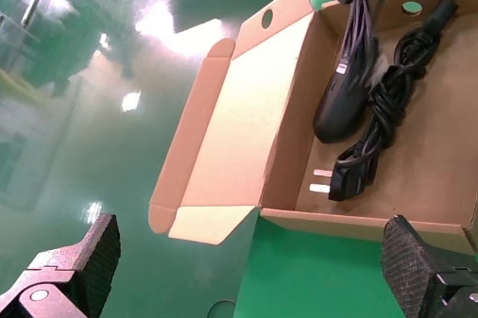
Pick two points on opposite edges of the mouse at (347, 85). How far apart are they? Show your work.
Actual size ≈ 12.2 cm
Edges: (332, 142), (369, 6)
Apparent size = sqrt((369 - 332)^2 + (142 - 6)^2) = 141 px
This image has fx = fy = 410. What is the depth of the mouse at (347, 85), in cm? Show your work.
Distance from the camera = focal length * actual size / apparent size = 410 * 12.2 / 141 = 35.5 cm
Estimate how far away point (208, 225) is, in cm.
44.2
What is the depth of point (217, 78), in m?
0.572
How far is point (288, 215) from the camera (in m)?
0.355
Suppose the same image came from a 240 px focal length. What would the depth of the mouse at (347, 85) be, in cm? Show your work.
Distance from the camera = focal length * actual size / apparent size = 240 * 12.2 / 141 = 20.8 cm
